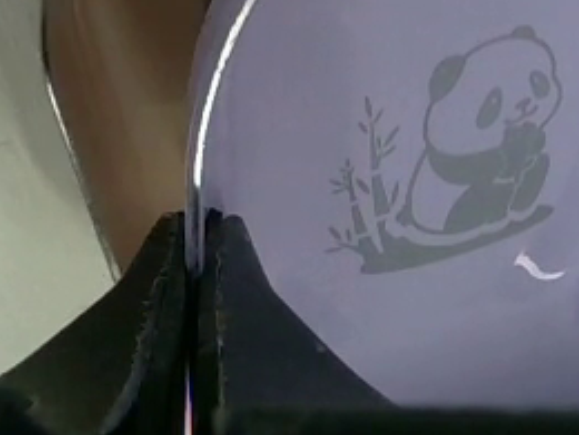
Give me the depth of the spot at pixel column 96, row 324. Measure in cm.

Approx. 9.6 cm.

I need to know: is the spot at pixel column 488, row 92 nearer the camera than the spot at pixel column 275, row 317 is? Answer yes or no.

No.

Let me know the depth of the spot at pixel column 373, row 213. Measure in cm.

Approx. 16.0 cm.

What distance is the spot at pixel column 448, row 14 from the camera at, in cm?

Approx. 14.6 cm.

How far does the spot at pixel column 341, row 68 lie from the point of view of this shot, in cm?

Approx. 14.3 cm.

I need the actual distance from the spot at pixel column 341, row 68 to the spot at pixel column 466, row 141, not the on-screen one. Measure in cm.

Approx. 3.2 cm.

